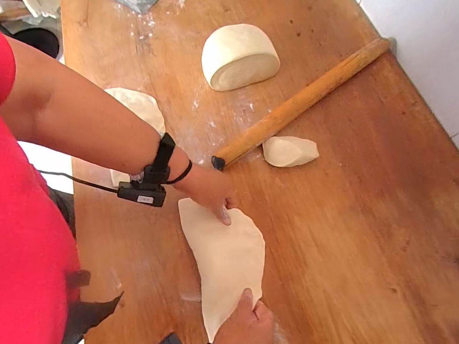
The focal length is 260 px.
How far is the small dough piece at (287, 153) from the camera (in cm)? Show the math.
Edge pixels: (263, 151), (318, 151)
Actual size: about 10.6 cm
Apparent size = 318 - 263 = 55 px
Depth = focal length * actual size / apparent size = 260 * 10.6 / 55 = 50.1 cm
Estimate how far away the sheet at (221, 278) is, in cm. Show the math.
Edge pixels: (180, 199), (212, 340)
Actual size: about 24.5 cm
Apparent size = sqrt((212 - 180)^2 + (340 - 199)^2) = 145 px
Depth = focal length * actual size / apparent size = 260 * 24.5 / 145 = 43.9 cm
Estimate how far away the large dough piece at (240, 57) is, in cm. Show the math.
Edge pixels: (201, 58), (279, 58)
Actual size: about 17.1 cm
Apparent size = 279 - 201 = 78 px
Depth = focal length * actual size / apparent size = 260 * 17.1 / 78 = 57.0 cm
